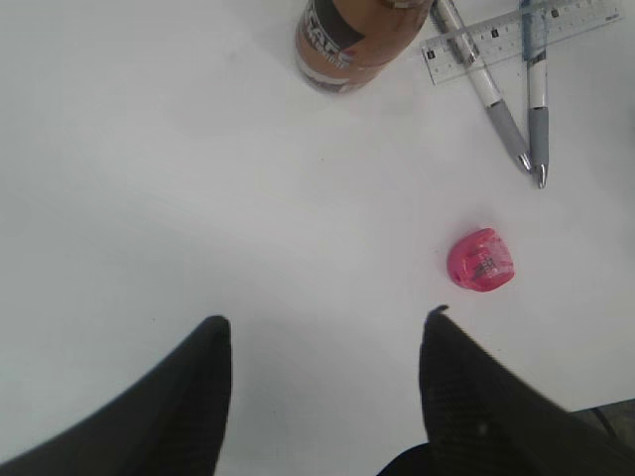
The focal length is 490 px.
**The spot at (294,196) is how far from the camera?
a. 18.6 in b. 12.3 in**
b.

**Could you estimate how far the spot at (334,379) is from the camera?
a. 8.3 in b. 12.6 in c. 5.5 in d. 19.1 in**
b.

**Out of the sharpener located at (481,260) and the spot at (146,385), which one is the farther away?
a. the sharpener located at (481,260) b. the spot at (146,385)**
a.

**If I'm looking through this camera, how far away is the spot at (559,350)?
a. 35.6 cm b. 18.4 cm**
a.

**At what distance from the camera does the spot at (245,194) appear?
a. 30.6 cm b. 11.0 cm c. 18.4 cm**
a.

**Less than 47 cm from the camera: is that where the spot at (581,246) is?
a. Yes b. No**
a.

